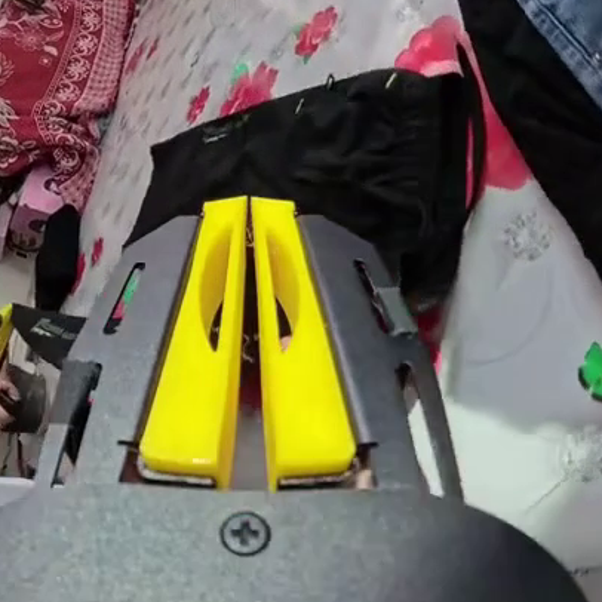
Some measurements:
<question>the depth at the spot at pixel (x=60, y=108) (centimeters)? Digits only.</question>
<answer>117.8</answer>
<question>What's the distance from my viewpoint to the spot at pixel (x=371, y=522) (centimeters)? Digits only.</question>
<answer>5.5</answer>
<question>i need the depth for the spot at pixel (x=415, y=172)
Measure in centimeters. Digits only.</question>
<answer>34.7</answer>
<question>The spot at pixel (x=79, y=300) and the spot at pixel (x=565, y=301): which one is nearer to the camera?</question>
<answer>spot at pixel (x=565, y=301)</answer>
<question>How far apart, point to point, are the spot at pixel (x=79, y=300) and the spot at pixel (x=220, y=101) (centimeters)? Digits only.</question>
<answer>71.4</answer>
<question>What's the distance from my viewpoint to the spot at pixel (x=220, y=101) (centimeters)? Digits only.</question>
<answer>69.0</answer>
<question>Estimate the distance from the camera to the spot at pixel (x=165, y=42). Measure in centimeters. Digits only.</question>
<answer>105.3</answer>
<question>In the actual world, the spot at pixel (x=165, y=42) is how far from the spot at pixel (x=371, y=522) (centimeters)? Digits only.</question>
<answer>135.2</answer>
